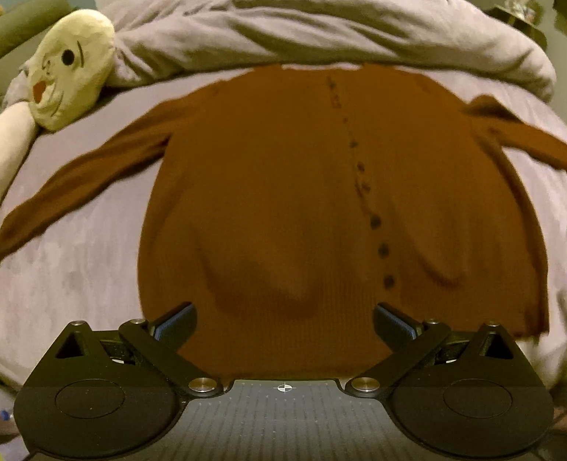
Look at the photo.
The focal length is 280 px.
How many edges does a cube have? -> Twelve edges
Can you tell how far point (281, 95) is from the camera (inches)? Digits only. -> 15.8
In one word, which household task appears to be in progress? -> Folding
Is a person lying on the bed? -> No, nobody is lying on the bed.
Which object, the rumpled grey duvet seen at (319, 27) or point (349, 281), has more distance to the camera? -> rumpled grey duvet seen at (319, 27)
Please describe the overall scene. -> A brown long-sleeved garment with a row of dark buttons is spread out on a bed with a pale lilac-grey sheet. A bunched-up grey cover lies along the far side, and a yellow plush item with a face sits in the upper left corner. The black jaws of a gripper are visible along the bottom edge.
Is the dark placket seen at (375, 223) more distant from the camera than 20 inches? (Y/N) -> N
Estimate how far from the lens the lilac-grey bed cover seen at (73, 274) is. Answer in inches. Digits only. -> 9.9
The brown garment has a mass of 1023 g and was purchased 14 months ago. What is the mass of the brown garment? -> 1023 g
